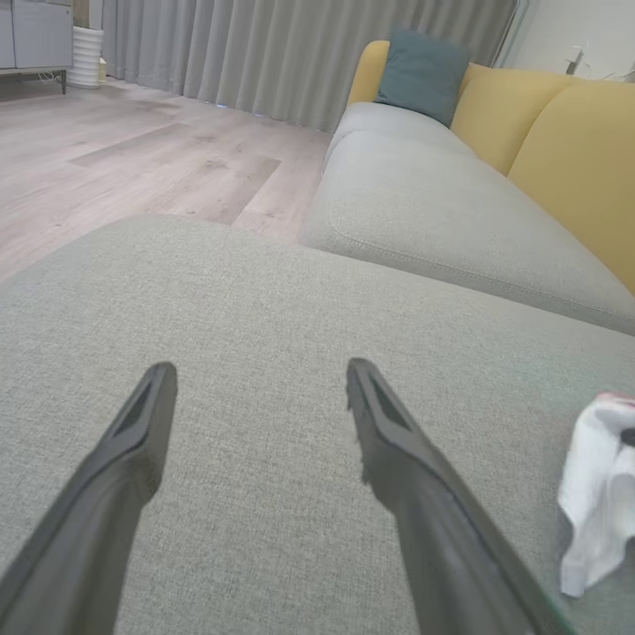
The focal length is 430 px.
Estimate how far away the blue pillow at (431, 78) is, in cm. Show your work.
True size ≈ 43.8 cm
Edges: (386, 65), (459, 87)
Apparent size = √((459 - 386)² + (87 - 65)²) = 76 px
Distance from the camera = focal length × true size / apparent size = 430 × 43.8 / 76 = 247.8 cm
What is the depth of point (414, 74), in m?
2.411
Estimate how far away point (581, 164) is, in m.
1.048
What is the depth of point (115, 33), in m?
3.493
